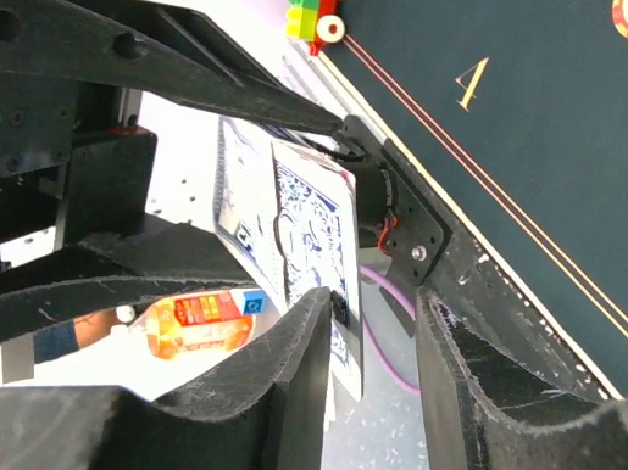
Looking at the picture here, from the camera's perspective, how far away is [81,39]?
157 millimetres

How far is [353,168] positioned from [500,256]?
164mm

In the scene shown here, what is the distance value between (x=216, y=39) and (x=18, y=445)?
0.656 feet

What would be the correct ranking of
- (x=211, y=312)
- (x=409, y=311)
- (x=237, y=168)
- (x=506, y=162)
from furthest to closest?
(x=211, y=312) > (x=409, y=311) > (x=506, y=162) > (x=237, y=168)

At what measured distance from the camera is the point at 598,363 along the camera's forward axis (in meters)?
0.318

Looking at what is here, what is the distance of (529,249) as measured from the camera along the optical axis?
364 millimetres

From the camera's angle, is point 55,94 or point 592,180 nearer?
point 55,94

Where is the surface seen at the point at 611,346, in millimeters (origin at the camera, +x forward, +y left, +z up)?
(309, -185, -70)

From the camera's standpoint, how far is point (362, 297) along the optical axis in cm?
56.4

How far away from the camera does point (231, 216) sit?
217 mm

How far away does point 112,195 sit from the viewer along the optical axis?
21.5cm

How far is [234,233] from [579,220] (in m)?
0.230

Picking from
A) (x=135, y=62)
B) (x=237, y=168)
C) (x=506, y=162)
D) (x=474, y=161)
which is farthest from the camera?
(x=474, y=161)

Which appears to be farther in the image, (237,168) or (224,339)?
(224,339)

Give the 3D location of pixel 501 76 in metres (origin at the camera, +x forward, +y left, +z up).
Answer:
(0.376, -0.139, 0.118)

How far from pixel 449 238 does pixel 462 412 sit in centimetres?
38.4

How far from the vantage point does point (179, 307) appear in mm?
812

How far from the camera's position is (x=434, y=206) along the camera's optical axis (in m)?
0.455

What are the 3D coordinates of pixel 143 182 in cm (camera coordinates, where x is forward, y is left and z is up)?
(22.4, 6.8, 2.2)

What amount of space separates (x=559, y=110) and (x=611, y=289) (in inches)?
4.78

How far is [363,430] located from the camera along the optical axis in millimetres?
580

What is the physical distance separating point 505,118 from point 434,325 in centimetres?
30.8
